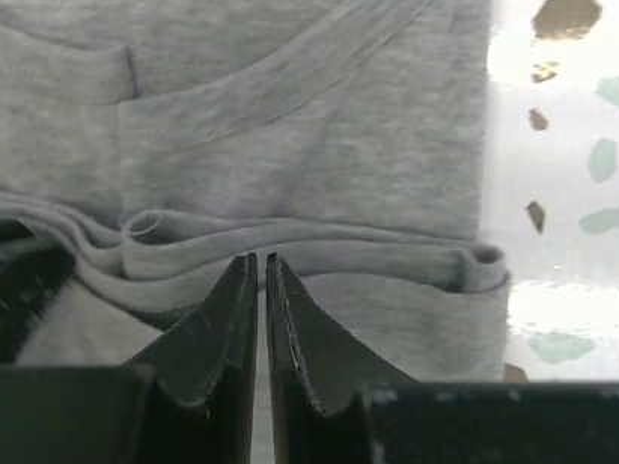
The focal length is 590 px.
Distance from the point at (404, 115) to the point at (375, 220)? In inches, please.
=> 1.2 inches
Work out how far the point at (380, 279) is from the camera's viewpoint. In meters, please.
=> 0.163 meters
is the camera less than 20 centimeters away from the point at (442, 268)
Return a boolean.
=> True
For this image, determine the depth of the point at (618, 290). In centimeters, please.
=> 17.2 centimeters
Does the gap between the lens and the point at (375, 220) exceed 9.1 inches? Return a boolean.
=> False
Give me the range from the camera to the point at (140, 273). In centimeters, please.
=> 15.7 centimeters
